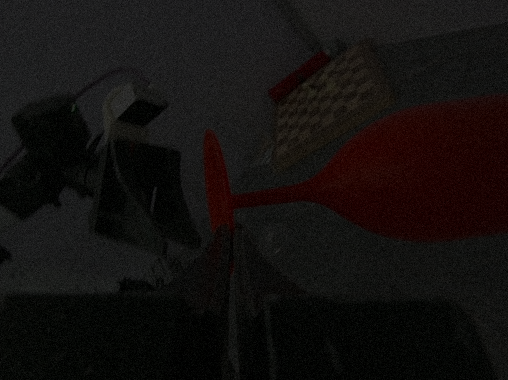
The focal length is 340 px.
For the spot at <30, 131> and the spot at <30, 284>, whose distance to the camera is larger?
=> the spot at <30, 284>
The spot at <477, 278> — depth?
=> 36.6 centimeters
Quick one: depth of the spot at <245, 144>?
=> 57.8 centimeters
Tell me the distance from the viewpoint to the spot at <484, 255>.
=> 37.6 centimeters
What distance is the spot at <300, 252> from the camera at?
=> 56.9 centimeters
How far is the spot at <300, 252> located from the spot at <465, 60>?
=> 42.1 centimeters
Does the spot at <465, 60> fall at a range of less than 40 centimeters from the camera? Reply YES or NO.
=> NO
